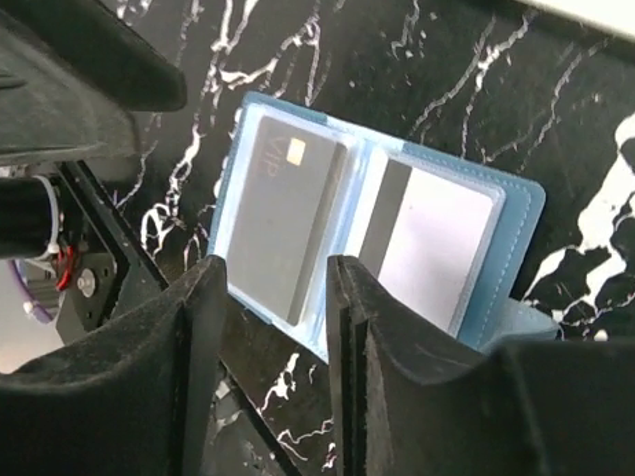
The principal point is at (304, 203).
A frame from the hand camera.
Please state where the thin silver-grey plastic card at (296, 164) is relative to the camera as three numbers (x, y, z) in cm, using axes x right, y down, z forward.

(-0.4, -1.8, 24.5)

